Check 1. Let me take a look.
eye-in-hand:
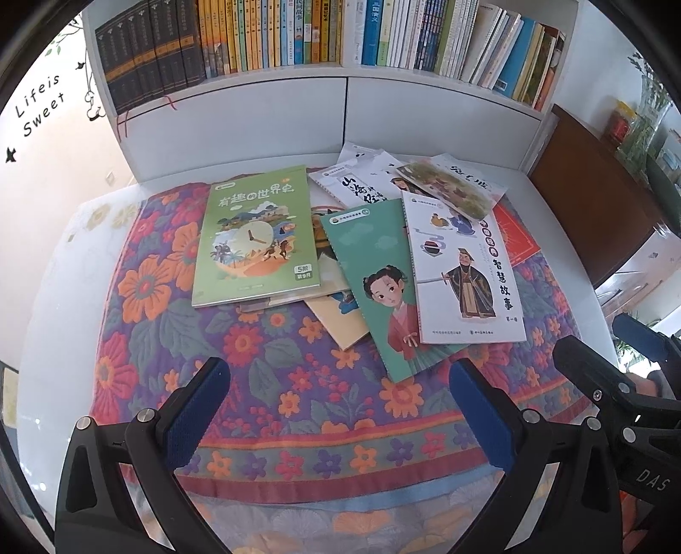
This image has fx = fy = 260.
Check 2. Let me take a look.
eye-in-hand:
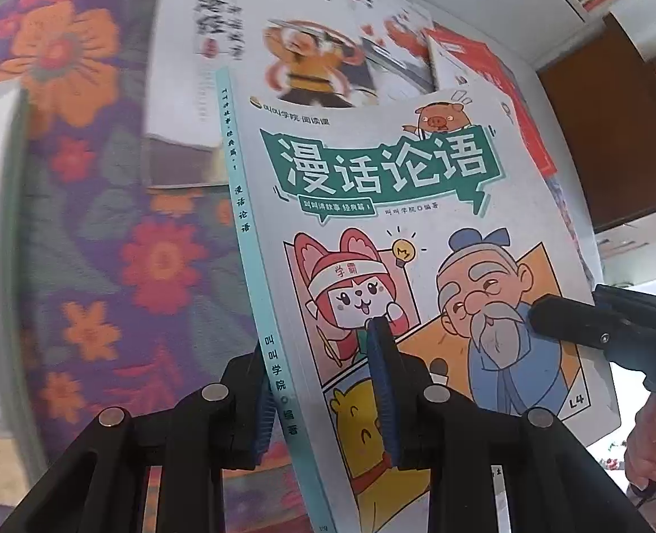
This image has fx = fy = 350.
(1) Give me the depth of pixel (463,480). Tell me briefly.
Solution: It's 54 millimetres away.
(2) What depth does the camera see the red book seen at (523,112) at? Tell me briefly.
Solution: Estimated at 408 millimetres.
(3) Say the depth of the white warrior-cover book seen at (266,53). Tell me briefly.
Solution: It's about 208 millimetres away.
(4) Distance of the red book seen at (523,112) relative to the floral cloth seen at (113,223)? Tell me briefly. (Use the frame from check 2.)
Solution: Best guess: 509 millimetres.
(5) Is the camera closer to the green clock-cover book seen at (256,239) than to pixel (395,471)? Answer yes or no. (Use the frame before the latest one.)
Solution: No
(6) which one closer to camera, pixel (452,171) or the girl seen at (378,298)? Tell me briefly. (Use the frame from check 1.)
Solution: The girl seen at (378,298) is closest.
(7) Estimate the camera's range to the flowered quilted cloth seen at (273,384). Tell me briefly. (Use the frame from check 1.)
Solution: 257 millimetres or so.
